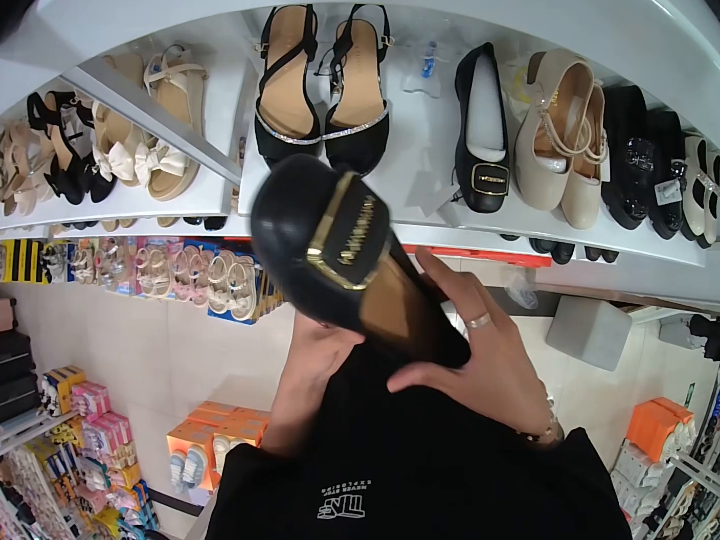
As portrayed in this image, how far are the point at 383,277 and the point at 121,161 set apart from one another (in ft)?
1.372

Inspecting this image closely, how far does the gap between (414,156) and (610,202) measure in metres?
0.346

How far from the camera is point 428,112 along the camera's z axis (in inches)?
16.52

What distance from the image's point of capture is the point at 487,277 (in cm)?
143.1

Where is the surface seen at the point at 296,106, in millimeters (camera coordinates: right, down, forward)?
(-79, -207, 356)

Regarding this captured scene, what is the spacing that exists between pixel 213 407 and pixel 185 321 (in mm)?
487

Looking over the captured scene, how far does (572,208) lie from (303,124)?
398mm

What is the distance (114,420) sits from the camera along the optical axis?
137.9 centimetres

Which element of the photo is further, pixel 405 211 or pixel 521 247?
pixel 521 247

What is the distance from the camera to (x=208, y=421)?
4.241 ft

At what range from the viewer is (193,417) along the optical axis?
1301 mm

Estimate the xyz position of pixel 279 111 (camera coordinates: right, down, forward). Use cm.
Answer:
(-10.3, -20.4, 36.0)

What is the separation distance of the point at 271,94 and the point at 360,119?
12.2 cm

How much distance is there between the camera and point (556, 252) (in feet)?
2.495

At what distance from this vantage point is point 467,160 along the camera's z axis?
37.7cm

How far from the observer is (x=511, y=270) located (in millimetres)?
1407

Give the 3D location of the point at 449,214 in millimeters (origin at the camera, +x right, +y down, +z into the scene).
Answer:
(121, -75, 410)

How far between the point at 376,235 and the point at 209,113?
16.76 inches

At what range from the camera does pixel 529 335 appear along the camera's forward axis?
4.593ft
